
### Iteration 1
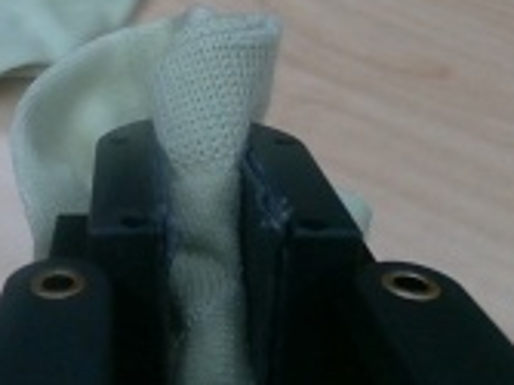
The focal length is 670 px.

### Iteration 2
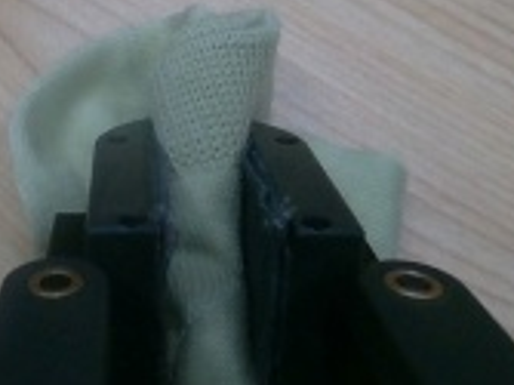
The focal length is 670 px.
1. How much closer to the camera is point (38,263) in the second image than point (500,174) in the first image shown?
0.191 metres

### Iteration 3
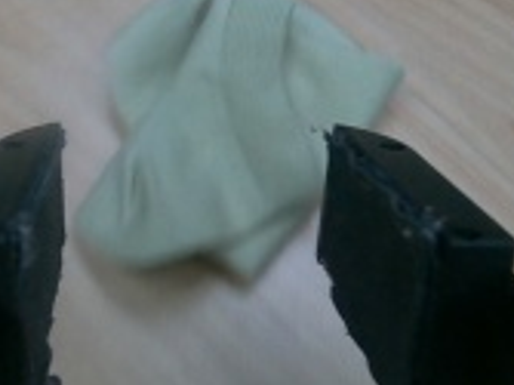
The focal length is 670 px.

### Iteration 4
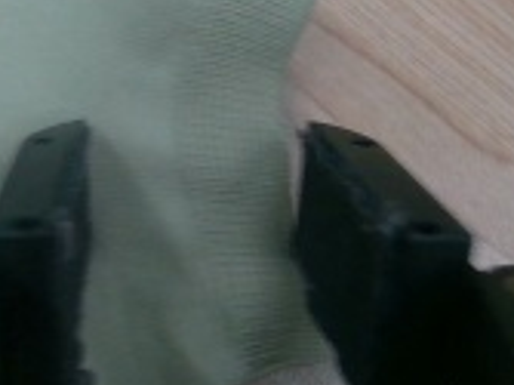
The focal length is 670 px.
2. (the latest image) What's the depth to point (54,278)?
0.068 metres
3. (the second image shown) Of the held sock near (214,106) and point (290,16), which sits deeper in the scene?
point (290,16)
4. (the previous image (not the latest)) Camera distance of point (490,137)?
0.219 metres
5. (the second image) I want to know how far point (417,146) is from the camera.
0.130 metres
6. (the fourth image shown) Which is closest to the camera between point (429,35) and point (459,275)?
point (459,275)
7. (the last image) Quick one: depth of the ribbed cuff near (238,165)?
0.095 metres
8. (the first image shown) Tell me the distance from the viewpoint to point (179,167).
0.093 metres
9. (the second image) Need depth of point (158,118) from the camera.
0.098 metres
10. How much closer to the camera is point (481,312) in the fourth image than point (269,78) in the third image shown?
0.123 metres
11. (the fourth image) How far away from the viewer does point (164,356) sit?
0.090 metres
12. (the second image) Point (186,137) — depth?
0.095 metres
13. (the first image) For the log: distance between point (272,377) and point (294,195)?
0.021 metres
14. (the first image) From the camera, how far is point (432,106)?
0.277 metres
